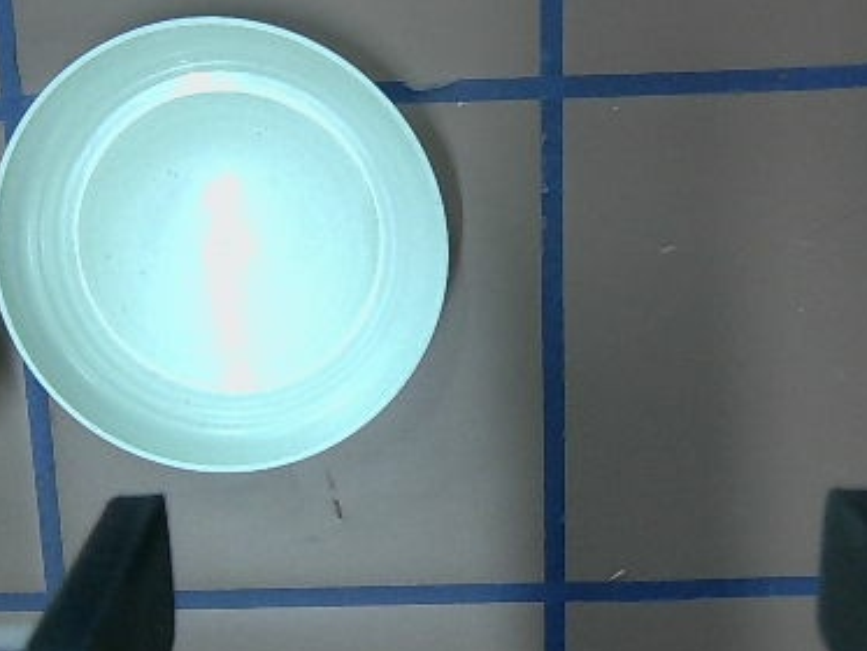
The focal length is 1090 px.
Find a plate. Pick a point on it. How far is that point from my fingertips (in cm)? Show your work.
Where the fingertips would meet: at (494, 515), depth ≈ 15.9 cm
Plate: at (219, 238), depth ≈ 48.3 cm
Ahead = object depth - fingertip depth = 48.3 - 15.9 = 32.4 cm
Right of the fingertips ≈ -9.9 cm
Down from the fingertips ≈ -4.5 cm
Distance = sqrt(ahead^2 + right^2 + down^2) = sqrt(32.4^2 + (-9.9)^2 + (-4.5)^2) = 34.2 cm
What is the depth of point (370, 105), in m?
0.457
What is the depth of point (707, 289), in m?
0.489
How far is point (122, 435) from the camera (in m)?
0.479
